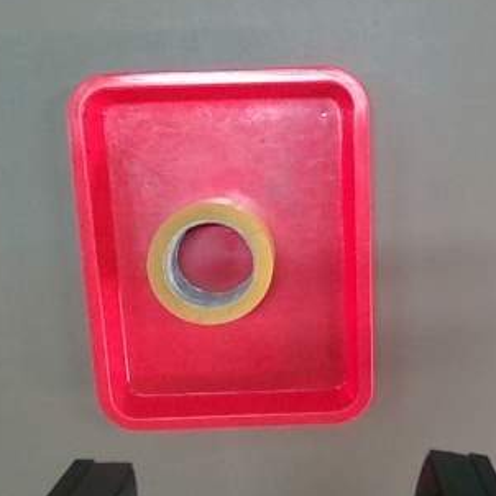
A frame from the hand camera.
<question>Can I get the width of the tape at (x=197, y=306)? Round it.</question>
<answer>11 centimetres</answer>
<question>Work out how far the red tray at (x=268, y=143) is from the camera's viewpoint. Round it.</question>
<answer>59 centimetres</answer>
<question>the depth at the tape at (x=197, y=306)? Round it.</question>
<answer>57 centimetres</answer>
<question>Give your best guess for how wide the red tray at (x=268, y=143) is. Round it.</question>
<answer>26 centimetres</answer>
